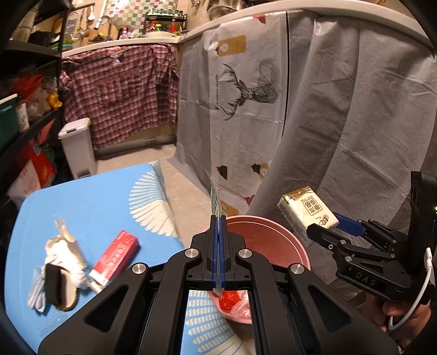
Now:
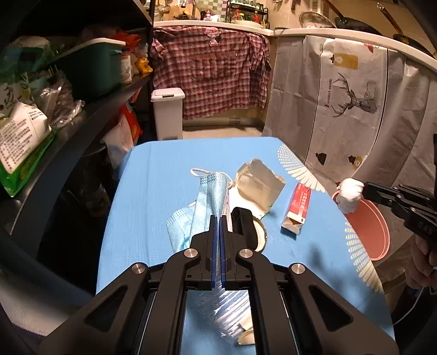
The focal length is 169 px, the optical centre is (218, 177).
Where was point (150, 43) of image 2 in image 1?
[58, 76]
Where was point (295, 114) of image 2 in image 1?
[196, 125]
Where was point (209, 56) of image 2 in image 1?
[112, 78]
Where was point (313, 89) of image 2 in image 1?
[205, 92]
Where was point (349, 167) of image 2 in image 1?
[255, 178]
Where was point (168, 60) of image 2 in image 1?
[75, 91]
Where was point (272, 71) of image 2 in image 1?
[179, 80]
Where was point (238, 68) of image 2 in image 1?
[144, 85]
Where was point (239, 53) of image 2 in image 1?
[143, 68]
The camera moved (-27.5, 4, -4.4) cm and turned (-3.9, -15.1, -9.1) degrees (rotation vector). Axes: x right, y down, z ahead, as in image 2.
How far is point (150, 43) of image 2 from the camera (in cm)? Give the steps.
Match in image 1: (58, 76)
Lens distortion: too large to triangulate
Depth ≈ 71.4 cm
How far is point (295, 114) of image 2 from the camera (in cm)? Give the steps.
Match in image 1: (196, 125)
Lens distortion: too large to triangulate
Depth ≈ 81.4 cm
